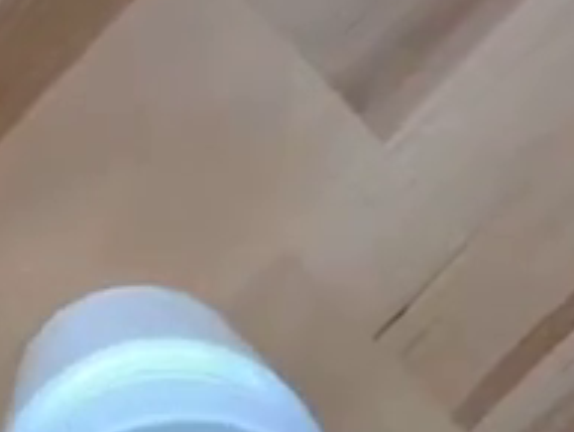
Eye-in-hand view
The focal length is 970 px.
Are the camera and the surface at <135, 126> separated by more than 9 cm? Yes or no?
yes
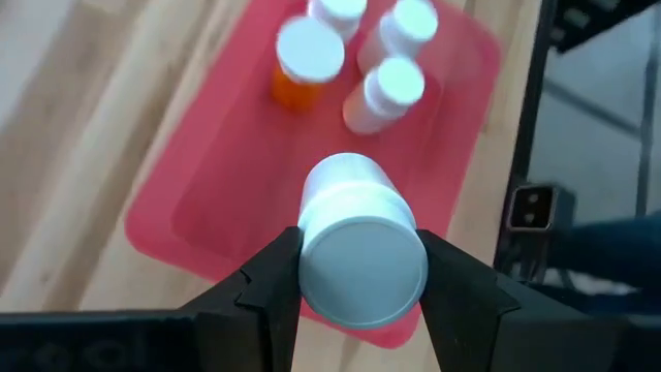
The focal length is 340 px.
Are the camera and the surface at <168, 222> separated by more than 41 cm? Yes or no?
no
